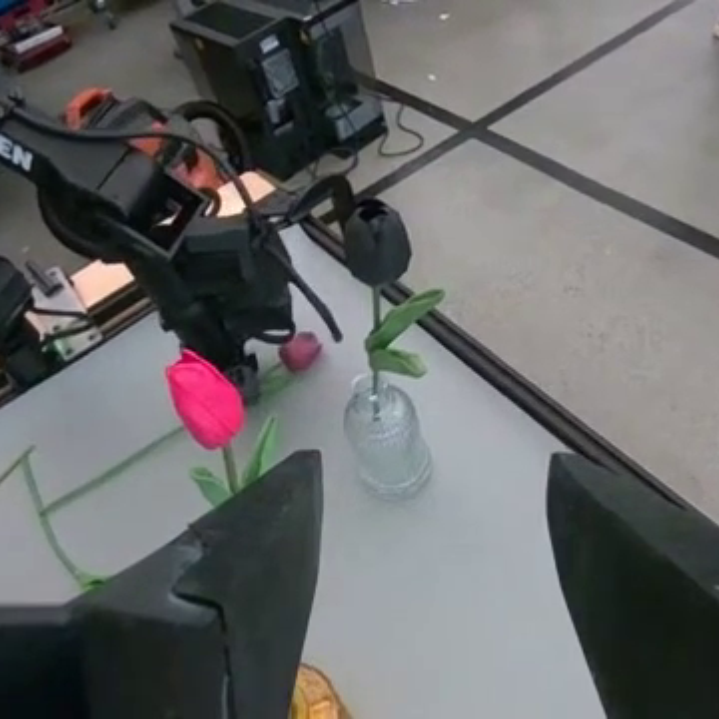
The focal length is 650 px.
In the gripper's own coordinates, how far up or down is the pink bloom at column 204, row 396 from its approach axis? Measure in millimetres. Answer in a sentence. The TCP, moving up or down in gripper coordinates to center on the pink bloom at column 204, row 396, needs to go 55 millimetres down.
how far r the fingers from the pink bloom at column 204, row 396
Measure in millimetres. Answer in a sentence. From the end effector fingertips to the pink bloom at column 204, row 396 it is 190 millimetres.
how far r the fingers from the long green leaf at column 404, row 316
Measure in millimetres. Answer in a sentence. From the end effector fingertips to the long green leaf at column 404, row 316 it is 276 millimetres.
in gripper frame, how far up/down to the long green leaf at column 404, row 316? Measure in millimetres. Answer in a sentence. The gripper's vertical error to the long green leaf at column 404, row 316, expressed in its own frame, is 52 millimetres down.
